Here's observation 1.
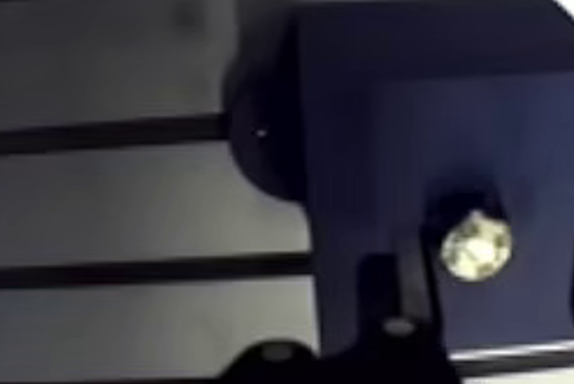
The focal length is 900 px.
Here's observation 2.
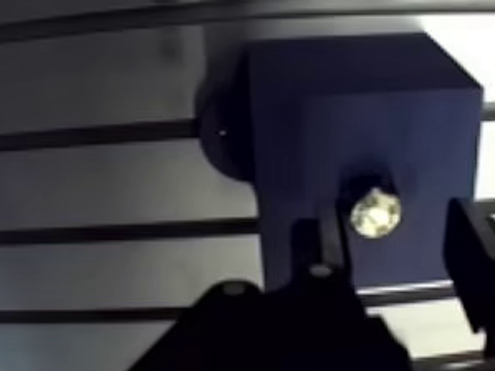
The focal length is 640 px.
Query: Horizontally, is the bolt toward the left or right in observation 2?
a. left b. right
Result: b
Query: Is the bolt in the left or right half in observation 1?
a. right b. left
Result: a
